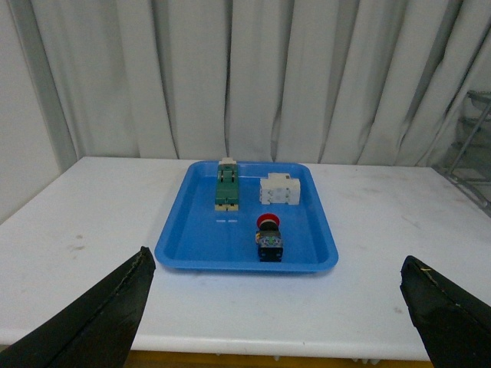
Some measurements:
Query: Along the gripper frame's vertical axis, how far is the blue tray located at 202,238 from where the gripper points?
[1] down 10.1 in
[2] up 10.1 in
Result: [1] down 10.1 in
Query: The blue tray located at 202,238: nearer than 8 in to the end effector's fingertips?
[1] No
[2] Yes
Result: [1] No
